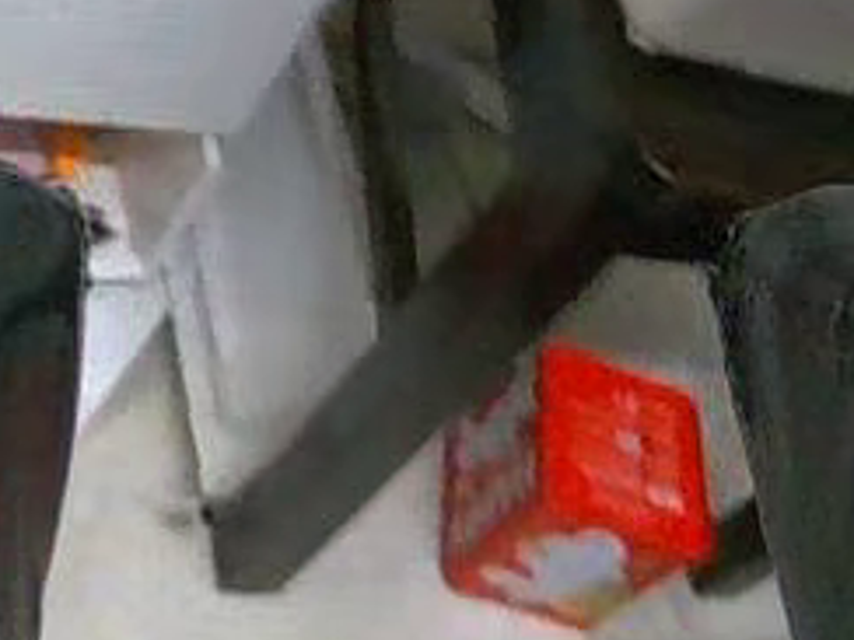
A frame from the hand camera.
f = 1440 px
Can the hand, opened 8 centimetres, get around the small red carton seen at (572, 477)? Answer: No.
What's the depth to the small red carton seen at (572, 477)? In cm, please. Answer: 81.6 centimetres.
